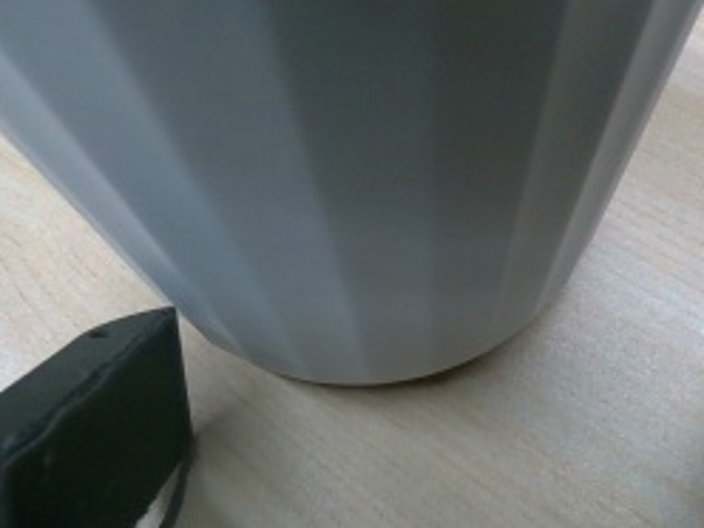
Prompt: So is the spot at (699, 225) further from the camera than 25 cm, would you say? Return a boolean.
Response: False

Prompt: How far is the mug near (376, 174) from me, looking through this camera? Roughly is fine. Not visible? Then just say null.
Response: The mug near (376, 174) is at a depth of 5 cm.

